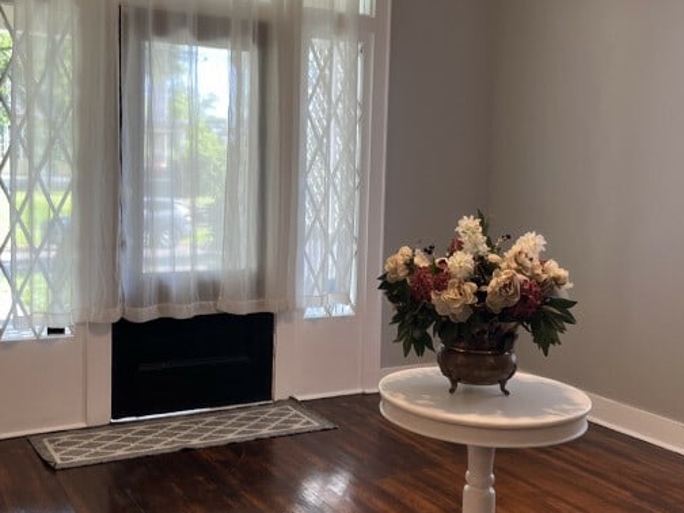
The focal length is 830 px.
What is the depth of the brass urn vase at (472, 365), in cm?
216.6
